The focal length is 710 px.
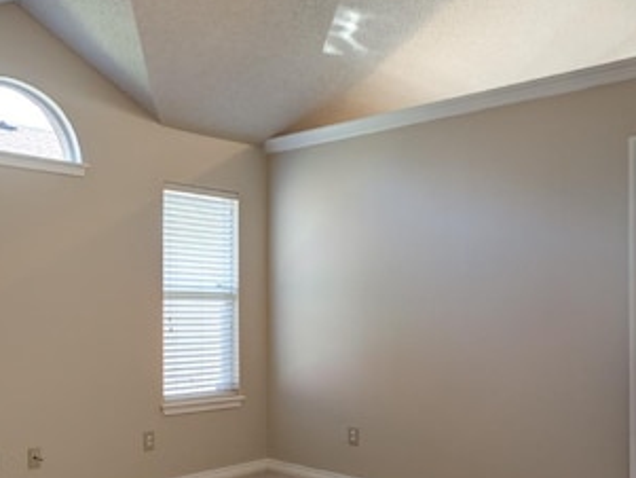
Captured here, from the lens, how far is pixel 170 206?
501cm

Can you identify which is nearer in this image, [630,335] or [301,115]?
[630,335]

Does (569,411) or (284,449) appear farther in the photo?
(284,449)

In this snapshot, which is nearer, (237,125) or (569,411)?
(569,411)

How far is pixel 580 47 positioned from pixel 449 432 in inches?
113

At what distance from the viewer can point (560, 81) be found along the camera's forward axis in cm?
414

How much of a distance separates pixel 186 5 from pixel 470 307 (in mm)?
2418

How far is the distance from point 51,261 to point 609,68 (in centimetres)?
330

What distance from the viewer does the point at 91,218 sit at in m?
4.44

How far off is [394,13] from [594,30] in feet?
5.12

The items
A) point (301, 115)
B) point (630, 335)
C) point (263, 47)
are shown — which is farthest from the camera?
point (301, 115)

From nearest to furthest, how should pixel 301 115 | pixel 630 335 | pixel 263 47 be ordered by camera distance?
pixel 630 335 → pixel 263 47 → pixel 301 115

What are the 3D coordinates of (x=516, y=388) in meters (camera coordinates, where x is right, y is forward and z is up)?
(1.15, 4.20, -0.88)

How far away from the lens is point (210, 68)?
4.54 m

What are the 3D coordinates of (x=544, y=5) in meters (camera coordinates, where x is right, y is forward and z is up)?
(1.43, 4.83, 1.47)

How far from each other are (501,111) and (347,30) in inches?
43.1

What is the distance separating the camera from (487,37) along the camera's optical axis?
4991mm

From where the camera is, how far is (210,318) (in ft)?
17.2

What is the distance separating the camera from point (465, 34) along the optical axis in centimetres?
492

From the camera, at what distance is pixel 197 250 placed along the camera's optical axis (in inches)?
204

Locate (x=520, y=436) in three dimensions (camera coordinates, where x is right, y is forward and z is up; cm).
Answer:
(117, 416, -116)

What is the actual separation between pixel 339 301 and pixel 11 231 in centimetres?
227

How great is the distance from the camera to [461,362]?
14.6 feet
